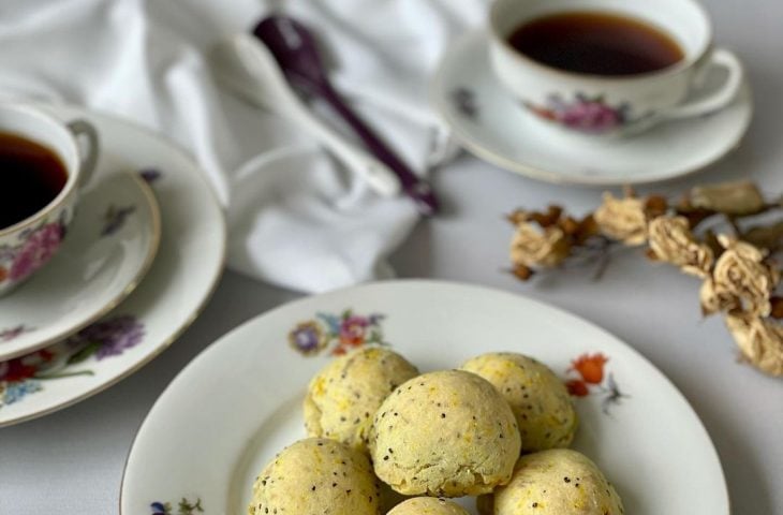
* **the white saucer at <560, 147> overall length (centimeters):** 12.6
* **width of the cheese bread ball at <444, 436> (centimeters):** 4.8
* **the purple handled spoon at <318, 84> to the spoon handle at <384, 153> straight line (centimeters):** 5.8
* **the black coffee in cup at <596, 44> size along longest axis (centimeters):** 7.7
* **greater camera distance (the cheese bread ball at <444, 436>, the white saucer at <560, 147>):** white saucer
